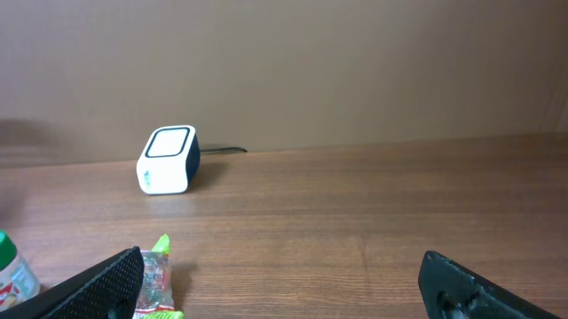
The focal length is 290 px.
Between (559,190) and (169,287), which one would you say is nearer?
(169,287)

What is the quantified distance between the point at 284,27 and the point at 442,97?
33.4cm

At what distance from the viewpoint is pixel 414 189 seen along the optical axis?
1.484ft

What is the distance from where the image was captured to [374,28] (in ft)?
1.685

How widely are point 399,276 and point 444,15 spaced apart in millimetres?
449

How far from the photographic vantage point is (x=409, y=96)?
566 millimetres

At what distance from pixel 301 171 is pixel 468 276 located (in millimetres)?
470

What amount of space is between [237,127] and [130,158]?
274mm

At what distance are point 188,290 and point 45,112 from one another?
1.909ft

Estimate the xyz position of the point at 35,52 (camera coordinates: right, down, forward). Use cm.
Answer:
(-49.6, -21.3, 57.4)

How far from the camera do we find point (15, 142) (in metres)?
0.673

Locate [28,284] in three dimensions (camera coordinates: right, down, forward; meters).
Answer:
(-0.275, 0.138, 0.311)

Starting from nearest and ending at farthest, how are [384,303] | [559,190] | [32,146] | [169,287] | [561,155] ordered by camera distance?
[384,303] → [169,287] → [559,190] → [561,155] → [32,146]

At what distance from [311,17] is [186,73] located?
262 millimetres

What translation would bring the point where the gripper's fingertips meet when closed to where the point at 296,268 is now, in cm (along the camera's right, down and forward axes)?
(1.8, 9.2, 23.7)

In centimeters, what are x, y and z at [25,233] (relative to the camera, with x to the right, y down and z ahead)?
(-40.0, 11.7, 44.5)

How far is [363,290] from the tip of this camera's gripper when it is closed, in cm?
24.2

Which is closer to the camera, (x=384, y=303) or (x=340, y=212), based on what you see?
(x=384, y=303)

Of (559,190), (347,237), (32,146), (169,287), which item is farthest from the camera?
(32,146)

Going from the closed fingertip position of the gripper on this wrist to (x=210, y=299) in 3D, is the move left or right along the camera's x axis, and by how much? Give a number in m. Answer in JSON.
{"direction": "left", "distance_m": 0.074}

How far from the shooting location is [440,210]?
0.402 m

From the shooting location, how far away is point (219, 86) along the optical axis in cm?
58.1

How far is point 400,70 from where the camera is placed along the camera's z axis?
54.4cm

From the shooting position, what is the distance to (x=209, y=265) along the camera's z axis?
1.141 ft

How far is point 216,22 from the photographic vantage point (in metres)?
0.526

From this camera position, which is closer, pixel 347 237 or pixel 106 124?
pixel 347 237

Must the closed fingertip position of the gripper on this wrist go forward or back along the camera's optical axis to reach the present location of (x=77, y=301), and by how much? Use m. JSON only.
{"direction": "back", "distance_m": 0.029}
